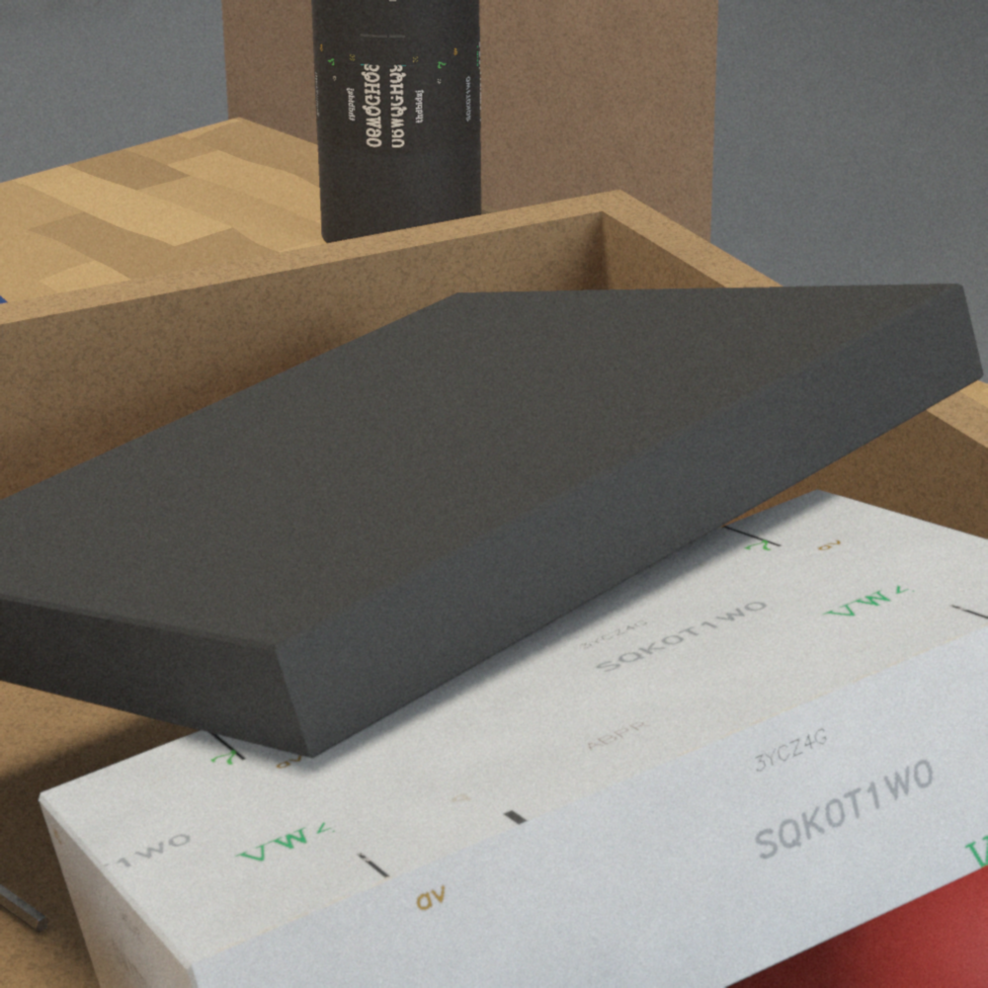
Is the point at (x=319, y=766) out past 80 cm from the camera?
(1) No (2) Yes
1
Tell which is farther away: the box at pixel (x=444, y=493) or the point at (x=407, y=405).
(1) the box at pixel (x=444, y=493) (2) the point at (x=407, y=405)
2
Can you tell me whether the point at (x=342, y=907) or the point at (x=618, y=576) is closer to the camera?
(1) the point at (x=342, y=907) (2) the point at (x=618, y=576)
1
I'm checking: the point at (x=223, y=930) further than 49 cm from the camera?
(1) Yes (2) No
2
